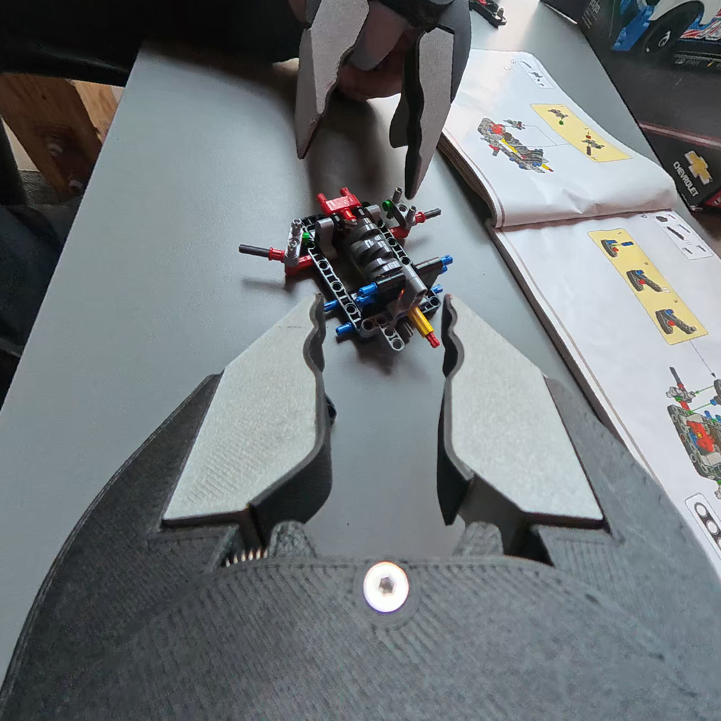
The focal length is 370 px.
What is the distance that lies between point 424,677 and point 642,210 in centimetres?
37.6

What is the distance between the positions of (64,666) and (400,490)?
135mm

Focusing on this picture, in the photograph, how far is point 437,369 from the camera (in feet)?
0.664

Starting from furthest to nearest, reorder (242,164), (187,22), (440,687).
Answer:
1. (187,22)
2. (242,164)
3. (440,687)

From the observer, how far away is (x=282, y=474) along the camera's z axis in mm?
72

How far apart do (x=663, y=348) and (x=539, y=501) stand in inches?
9.25

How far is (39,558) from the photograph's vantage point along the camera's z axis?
0.481 ft

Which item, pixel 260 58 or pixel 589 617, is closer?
pixel 589 617

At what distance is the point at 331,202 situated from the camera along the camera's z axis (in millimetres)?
211

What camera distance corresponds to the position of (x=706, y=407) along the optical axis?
0.696 feet

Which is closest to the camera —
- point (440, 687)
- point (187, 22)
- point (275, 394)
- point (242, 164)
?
point (440, 687)

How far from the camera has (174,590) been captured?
2.26 inches

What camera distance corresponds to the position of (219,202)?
0.760ft

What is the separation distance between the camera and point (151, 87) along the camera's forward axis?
26.9 centimetres

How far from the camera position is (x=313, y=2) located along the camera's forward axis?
0.606ft

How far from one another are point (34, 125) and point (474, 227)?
1154 mm

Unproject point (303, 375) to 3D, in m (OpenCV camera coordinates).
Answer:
(-0.014, 0.003, 0.095)

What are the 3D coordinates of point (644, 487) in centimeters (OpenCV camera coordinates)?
(5.2, 2.3, 6.6)

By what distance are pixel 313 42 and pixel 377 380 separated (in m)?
0.185

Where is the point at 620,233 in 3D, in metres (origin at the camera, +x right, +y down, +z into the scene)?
(0.206, -0.101, 0.271)

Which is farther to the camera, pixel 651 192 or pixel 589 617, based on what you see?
pixel 651 192

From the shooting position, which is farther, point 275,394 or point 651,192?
point 651,192

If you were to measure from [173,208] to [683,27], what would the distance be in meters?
0.500
